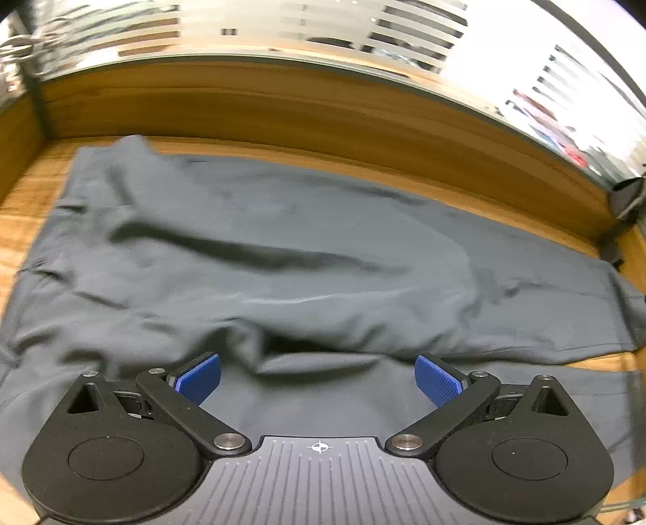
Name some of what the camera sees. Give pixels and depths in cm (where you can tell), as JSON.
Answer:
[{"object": "raised wooden back wall", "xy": [282, 105], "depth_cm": 34.2}, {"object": "dark grey garment", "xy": [282, 258], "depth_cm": 27.9}, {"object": "wooden table", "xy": [36, 194]}]

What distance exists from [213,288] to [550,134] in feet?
1.699

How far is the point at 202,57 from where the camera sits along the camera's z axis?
0.279m

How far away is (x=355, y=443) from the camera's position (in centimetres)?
6.2

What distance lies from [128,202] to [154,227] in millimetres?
50

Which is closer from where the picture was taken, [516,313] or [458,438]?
[458,438]

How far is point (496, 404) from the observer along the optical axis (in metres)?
0.081

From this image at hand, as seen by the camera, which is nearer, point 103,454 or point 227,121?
point 103,454

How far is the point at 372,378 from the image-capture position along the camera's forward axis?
244mm

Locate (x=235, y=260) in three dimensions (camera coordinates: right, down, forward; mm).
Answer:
(-80, -20, 269)

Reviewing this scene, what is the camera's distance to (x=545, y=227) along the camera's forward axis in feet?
1.435

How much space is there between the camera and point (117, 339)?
215 millimetres

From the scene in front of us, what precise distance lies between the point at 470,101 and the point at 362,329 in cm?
33.4

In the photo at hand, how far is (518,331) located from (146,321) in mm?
378

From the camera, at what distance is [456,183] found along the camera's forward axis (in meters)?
0.423

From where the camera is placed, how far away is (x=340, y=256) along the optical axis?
0.954 ft

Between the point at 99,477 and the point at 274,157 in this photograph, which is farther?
the point at 274,157

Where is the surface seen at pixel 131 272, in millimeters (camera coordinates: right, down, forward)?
(-182, -10, 246)
